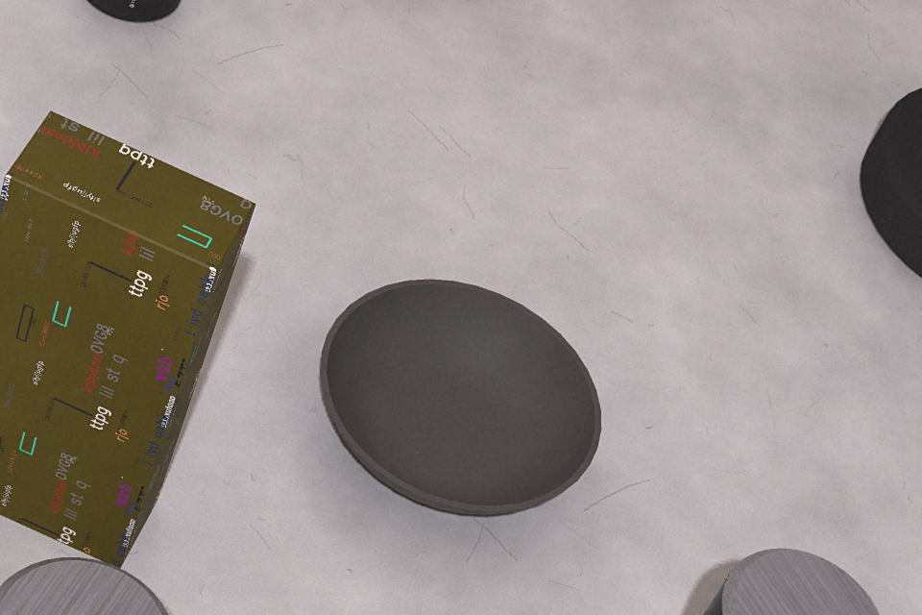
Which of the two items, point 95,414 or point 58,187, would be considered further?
point 95,414

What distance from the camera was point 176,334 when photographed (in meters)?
0.901

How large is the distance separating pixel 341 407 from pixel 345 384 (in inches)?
0.62

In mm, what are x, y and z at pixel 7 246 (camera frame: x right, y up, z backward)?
(-164, 22, -897)

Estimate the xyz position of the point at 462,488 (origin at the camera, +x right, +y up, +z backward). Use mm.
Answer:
(1, -79, -1080)

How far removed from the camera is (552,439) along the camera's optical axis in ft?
3.611

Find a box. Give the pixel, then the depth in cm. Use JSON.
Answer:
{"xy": [103, 328], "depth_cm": 91.1}

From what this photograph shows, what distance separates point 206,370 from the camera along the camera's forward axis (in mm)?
1087

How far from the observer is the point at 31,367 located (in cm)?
93.9

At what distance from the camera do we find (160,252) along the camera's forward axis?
875 mm

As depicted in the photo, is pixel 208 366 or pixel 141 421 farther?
pixel 208 366

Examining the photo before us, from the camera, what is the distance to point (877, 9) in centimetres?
139.5

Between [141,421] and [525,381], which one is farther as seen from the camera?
[525,381]

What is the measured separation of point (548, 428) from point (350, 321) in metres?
0.101

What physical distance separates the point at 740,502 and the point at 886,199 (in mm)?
214

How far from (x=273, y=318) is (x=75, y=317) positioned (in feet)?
0.701

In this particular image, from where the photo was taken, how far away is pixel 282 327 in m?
1.116

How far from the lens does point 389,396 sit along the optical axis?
1102 mm
